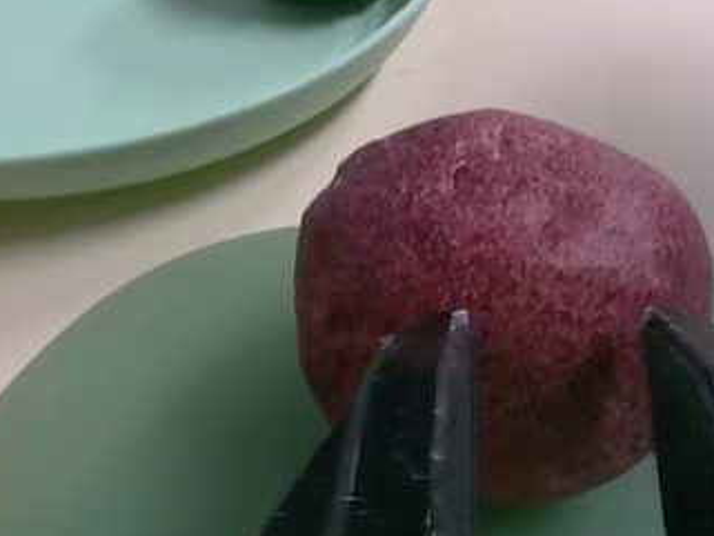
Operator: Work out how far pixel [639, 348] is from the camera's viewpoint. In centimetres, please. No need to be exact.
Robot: That's 11cm.
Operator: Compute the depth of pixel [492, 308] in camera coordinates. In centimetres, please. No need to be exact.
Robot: Maybe 10cm.
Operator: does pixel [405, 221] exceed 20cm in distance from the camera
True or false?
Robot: False
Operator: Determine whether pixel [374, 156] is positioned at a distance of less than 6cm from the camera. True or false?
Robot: False
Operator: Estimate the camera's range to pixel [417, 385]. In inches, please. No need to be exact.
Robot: It's 3in away.
